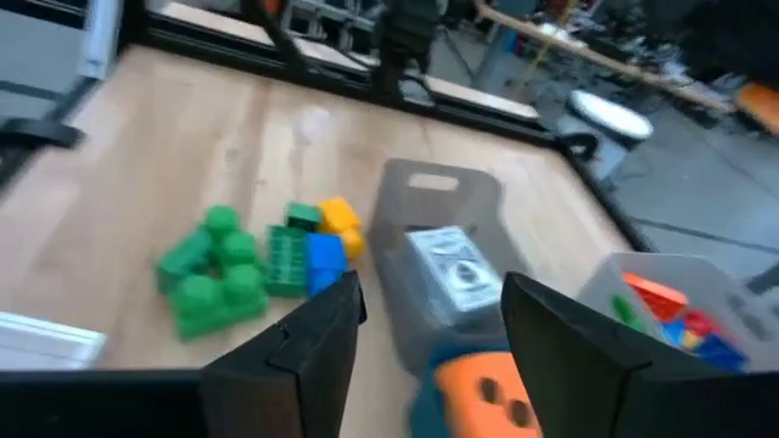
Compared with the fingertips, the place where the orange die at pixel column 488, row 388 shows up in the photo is lower.
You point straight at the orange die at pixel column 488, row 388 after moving 1.9 inches right and 4.8 inches down.
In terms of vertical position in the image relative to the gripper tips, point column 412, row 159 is further up.
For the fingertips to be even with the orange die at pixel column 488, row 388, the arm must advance 3.6 inches.
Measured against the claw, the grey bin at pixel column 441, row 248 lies right.
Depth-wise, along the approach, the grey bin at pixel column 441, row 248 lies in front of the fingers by 9.7 inches.
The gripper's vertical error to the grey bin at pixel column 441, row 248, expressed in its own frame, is 4.0 inches down.
